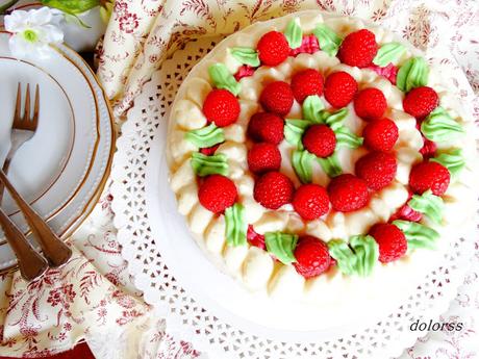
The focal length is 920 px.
how long is the thing, the green piped leaf @ (418, 234)
Report lengths in millimeters. Around 30 millimetres, longest side.
Planning a pinch grasp on the green piped leaf @ (418, 234): how wide is it (millimeters)? roughly 16 millimetres
Width across the red raspberry @ (311, 256), please. Report lengths in millimeters. Close to 21 millimetres.
I'm curious how wide the white flower is. Report lengths in millimeters. About 38 millimetres, judging by the image.
the fork tine @ (35, 107) how wide
Report lengths in millimeters. The fork tine @ (35, 107): about 4 millimetres.
